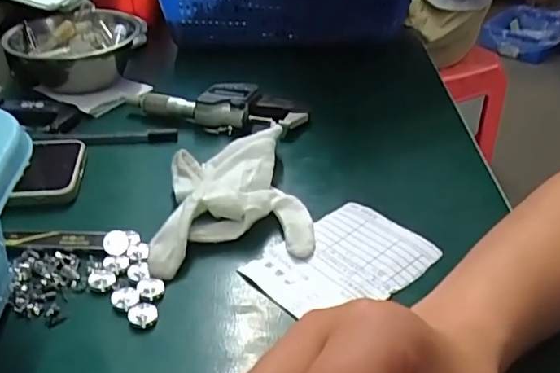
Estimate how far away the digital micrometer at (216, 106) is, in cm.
44.2
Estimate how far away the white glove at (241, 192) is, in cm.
34.7
